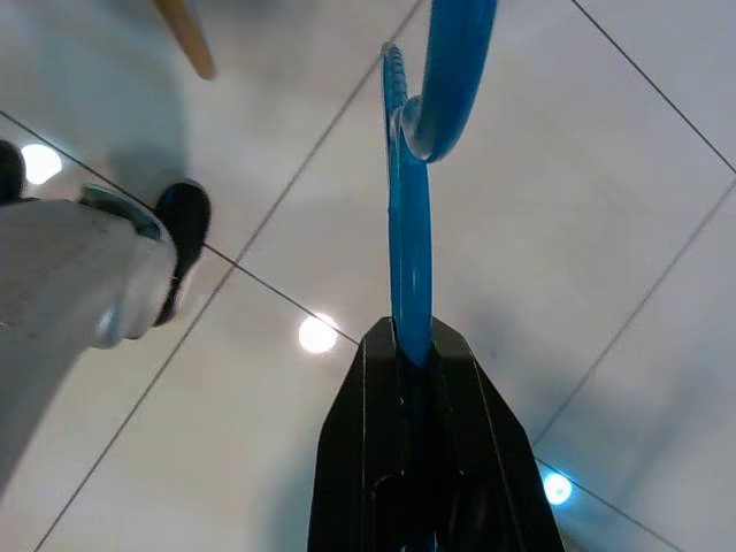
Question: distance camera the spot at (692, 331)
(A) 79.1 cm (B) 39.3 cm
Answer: (A) 79.1 cm

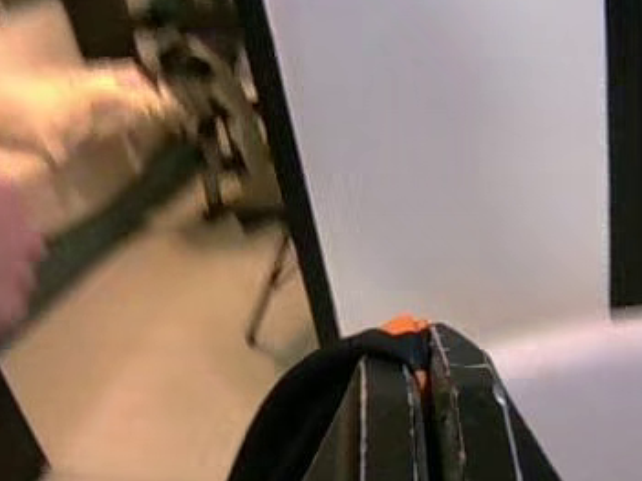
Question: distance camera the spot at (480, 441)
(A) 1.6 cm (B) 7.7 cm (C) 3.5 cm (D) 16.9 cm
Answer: (B) 7.7 cm

